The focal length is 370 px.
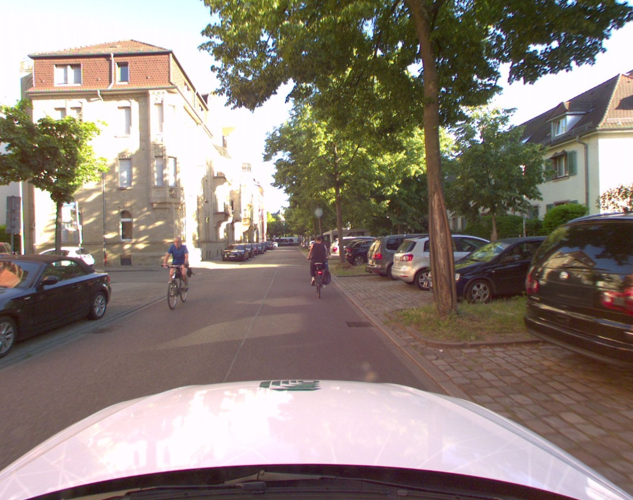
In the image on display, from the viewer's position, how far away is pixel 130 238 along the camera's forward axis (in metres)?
24.1

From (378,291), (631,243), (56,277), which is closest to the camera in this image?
(631,243)

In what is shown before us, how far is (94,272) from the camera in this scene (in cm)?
746

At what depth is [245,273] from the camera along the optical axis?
17.4m

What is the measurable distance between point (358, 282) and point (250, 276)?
518cm

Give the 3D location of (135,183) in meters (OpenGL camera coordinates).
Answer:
(-12.39, 4.47, -23.78)

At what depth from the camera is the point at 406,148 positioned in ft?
27.8

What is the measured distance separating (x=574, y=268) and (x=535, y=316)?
80 centimetres

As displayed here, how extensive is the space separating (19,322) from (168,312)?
3.12 meters

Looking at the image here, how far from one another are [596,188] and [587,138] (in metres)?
2.73

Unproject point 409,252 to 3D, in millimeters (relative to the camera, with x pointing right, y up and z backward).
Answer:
(2682, -68, -11161)

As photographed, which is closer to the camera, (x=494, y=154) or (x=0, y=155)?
(x=0, y=155)

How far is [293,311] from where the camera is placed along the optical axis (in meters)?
7.95

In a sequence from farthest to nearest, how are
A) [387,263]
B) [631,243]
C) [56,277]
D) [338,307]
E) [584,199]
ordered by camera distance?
[584,199] → [387,263] → [338,307] → [56,277] → [631,243]

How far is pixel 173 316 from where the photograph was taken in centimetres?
775

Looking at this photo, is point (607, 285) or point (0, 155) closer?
point (607, 285)

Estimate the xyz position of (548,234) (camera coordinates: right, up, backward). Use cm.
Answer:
(272, 18, -461)

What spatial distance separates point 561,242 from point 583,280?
21.7 inches

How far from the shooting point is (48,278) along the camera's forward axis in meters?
5.88

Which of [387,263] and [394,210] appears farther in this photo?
[394,210]

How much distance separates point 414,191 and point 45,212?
25683 millimetres

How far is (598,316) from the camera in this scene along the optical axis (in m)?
3.74

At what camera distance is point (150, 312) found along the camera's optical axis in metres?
8.27
